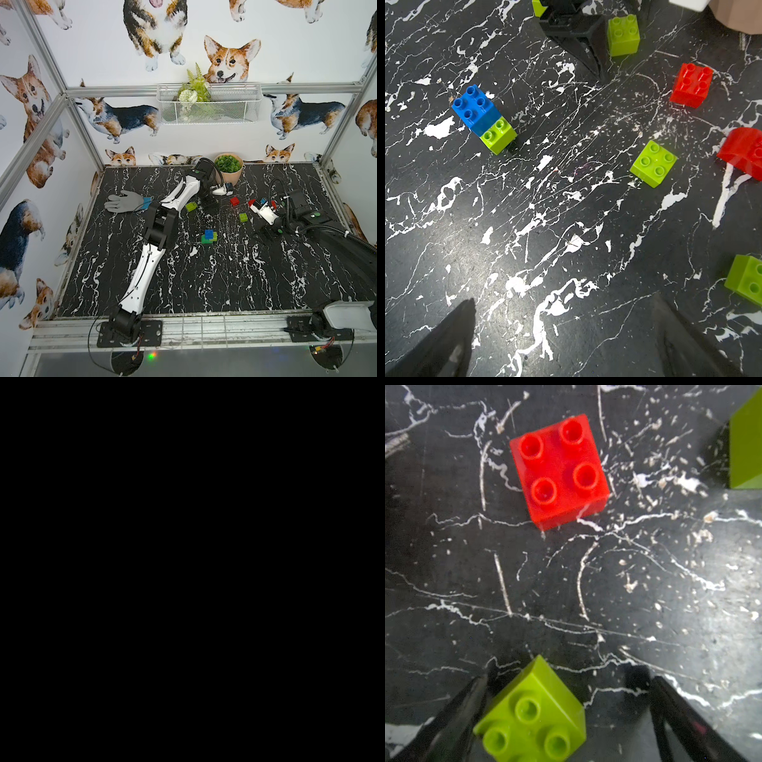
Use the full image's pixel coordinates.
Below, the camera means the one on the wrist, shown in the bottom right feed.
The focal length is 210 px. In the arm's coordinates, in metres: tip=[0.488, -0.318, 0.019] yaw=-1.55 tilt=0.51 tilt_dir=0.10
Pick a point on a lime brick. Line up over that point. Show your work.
Lime brick: at (532, 714)
Where the gripper would land: (568, 688)
Gap right in the picture ≈ -0.013 m
Gap up in the picture ≈ -0.002 m
Picture right, in the arm's axes = (cos(yaw), sin(yaw)) = (cos(-1.55), sin(-1.55)) = (0.021, -1.000)
Picture up, in the arm's axes = (-sin(yaw), cos(yaw)) = (1.000, 0.021)
Move = gap right × picture right + gap up × picture up = -0.013 × (0.021, -1.000) + (-0.002) × (1.000, 0.021) = (-0.002, 0.013) m
Target = tip + move = (0.488, -0.318) + (-0.002, 0.013) = (0.486, -0.305) m
Distance to move = √((-0.002)² + 0.013²) = 0.013 m
Lined up before moving (within 0.02 m)? 0.013 < 0.02, so yes
